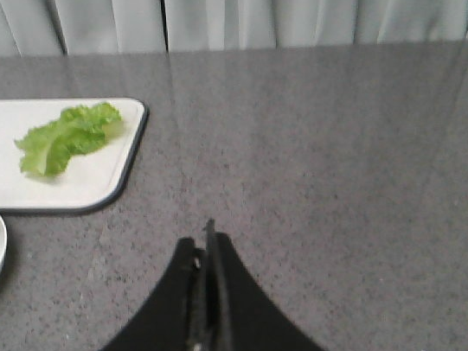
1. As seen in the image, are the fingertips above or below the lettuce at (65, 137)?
Below
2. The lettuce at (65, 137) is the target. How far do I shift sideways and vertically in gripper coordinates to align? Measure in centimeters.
Left 16.7 cm; down 9.6 cm
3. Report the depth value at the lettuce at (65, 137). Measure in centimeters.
Approx. 52.6 cm
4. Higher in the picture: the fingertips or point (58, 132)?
Point (58, 132)
